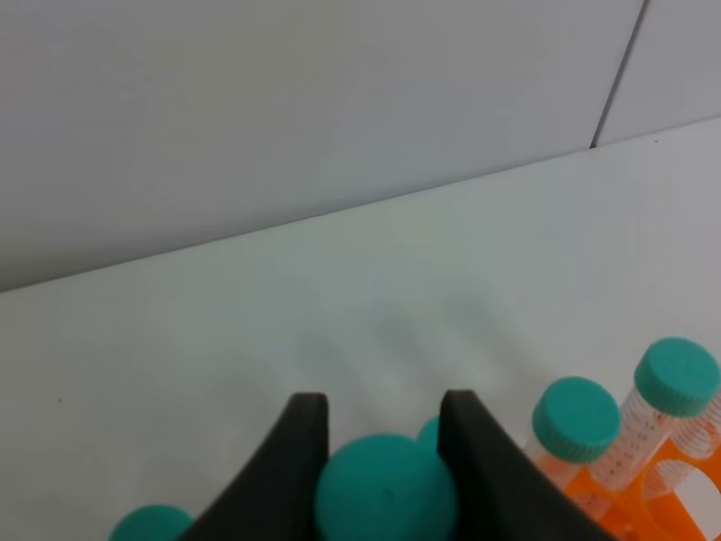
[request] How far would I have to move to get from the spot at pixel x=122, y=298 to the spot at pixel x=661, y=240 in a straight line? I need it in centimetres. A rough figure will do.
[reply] 30 cm.
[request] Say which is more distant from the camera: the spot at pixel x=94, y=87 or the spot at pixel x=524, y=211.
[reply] The spot at pixel x=524, y=211.
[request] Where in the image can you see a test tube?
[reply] x=385, y=493
